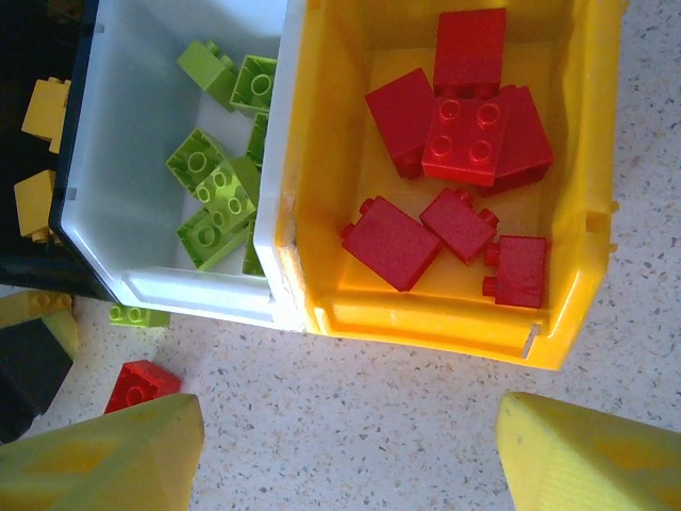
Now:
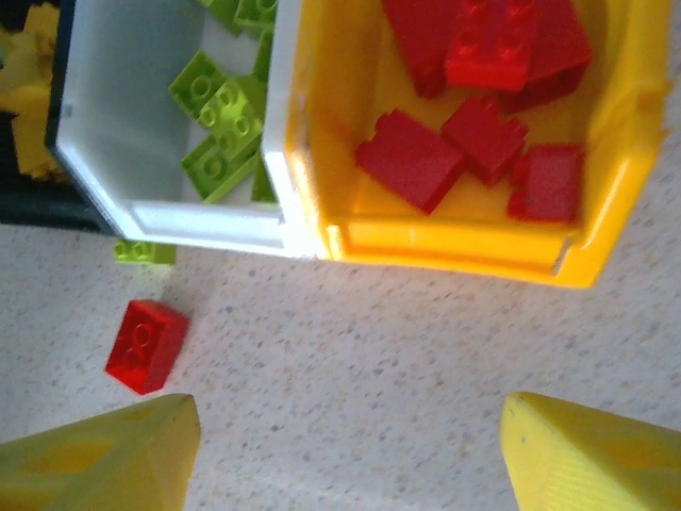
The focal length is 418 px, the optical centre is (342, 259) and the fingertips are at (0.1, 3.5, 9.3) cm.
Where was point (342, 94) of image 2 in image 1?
[328, 185]
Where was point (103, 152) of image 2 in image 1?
[103, 228]
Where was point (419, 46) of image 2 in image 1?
[400, 140]
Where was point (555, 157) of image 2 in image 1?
[524, 246]
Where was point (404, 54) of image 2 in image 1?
[387, 146]
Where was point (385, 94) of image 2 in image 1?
[370, 175]
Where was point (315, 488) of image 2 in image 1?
out of view
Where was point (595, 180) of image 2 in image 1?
[557, 276]
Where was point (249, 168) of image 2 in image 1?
[241, 240]
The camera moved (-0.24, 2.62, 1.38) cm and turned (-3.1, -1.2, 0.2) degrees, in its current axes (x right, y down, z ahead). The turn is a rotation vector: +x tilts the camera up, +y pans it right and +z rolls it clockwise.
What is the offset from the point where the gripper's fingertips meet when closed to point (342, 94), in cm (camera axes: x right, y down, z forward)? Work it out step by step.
Match in image 1: (328, 185)
Lens distortion: small
Without the rotation = (328, 185) rotated by (3.1, 1.2, -0.2) degrees = (336, 162)
Parallax in y = 162 − 94 = 68 px
Pixels from centre = 162 − 259 = -97 px
Depth = (focal length × move down − pixels from centre × move ahead) / parallax = (418 × 2.62 − (-97) × 1.38) / 68 = (1095.16 − (-133.86)) / 68 = 1229.02 / 68 = 18.1 cm
Right of the camera = (x − centre x) × depth / focal length = (342 − 342) × 18.1 / 418 = 0.0 cm
Down from the camera = (y − centre y) × depth / focal length = (94 − 259) × 18.1 / 418 = -7.1 cm
From the fingertips = (right, down, depth) − fingertips = (0.0, -7.1, 18.1) − (0.1, 3.5, 9.3) = (-0.1, -10.6, 8.8) cm
Would closing now pinch that exact spot? no
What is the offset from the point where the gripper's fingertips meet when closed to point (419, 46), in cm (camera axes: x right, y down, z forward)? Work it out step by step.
Match in image 1: (400, 140)
Lens distortion: small
Without the rotation = (400, 140) rotated by (3.1, 1.2, -0.2) degrees = (410, 114)
Parallax in y = 114 − 46 = 68 px
Pixels from centre = 114 − 259 = -145 px
Depth = (focal length × move down − pixels from centre × move ahead) / parallax = (418 × 2.62 − (-145) × 1.38) / 68 = (1095.16 − (-200.1)) / 68 = 1295.26 / 68 = 19.0 cm
Right of the camera = (x − centre x) × depth / focal length = (419 − 342) × 19.0 / 418 = 3.5 cm
Down from the camera = (y − centre y) × depth / focal length = (46 − 259) × 19.0 / 418 = -9.7 cm
From the fingertips = (right, down, depth) − fingertips = (3.5, -9.7, 19.0) − (0.1, 3.5, 9.3) = (3.4, -13.2, 9.7) cm
Would closing now pinch that exact spot? no
